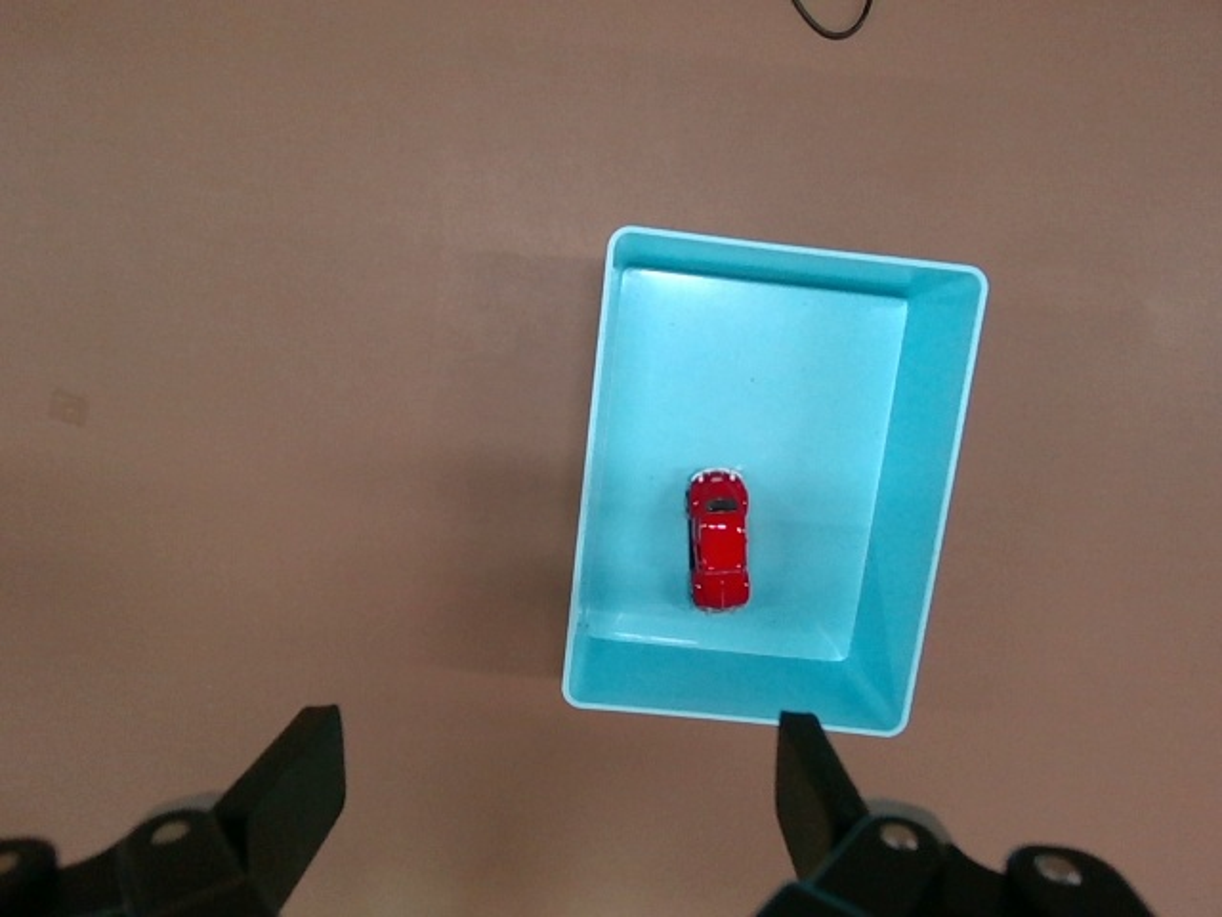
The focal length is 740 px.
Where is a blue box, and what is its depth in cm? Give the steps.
Pixel: (808, 371)
Edges: (586, 464), (945, 506)
Size in the image = sqrt((945 - 586)^2 + (506 - 464)^2) = 361 px
Real size: about 25.7 cm
Distance from the camera = focal length * real size / size in the image = 740 * 25.7 / 361 = 52.7 cm
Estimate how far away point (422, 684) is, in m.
0.605
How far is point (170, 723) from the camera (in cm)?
61.0
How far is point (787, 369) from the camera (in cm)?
56.7
